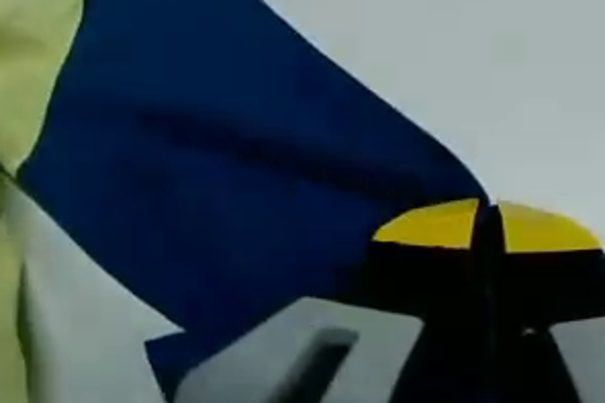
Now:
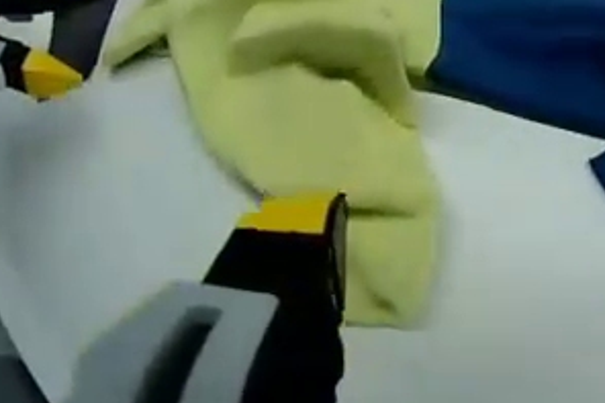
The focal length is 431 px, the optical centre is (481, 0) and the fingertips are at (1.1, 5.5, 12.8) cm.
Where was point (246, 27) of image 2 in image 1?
out of view
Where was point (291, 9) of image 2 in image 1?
out of view
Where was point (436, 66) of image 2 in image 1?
[26, 170]
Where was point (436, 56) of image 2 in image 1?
[29, 155]
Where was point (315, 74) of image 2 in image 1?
out of view
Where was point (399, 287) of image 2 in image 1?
out of view
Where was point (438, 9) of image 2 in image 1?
[52, 87]
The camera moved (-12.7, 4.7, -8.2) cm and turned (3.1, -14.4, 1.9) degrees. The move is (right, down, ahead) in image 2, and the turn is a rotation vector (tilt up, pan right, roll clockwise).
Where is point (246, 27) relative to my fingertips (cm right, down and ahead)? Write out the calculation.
Match in image 1: out of view, so can't triangulate
Depth ≈ 20.1 cm
Right of the camera ≈ -12.3 cm
Down from the camera ≈ 1.4 cm
From the fingertips = (right, down, depth) − fingertips = (-12.3, 1.4, 20.1) − (1.1, 5.5, 12.8) = (-13.4, -4.1, 7.3) cm
Between the fingers? no
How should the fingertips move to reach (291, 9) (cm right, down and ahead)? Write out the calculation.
Match in image 1: out of view, so can't triangulate
Depth ≈ 20.9 cm
Right of the camera ≈ -9.9 cm
Down from the camera ≈ 0.5 cm
From the fingertips = (right, down, depth) − fingertips = (-9.9, 0.5, 20.9) − (1.1, 5.5, 12.8) = (-11.0, -5.0, 8.1) cm
Between the fingers? no
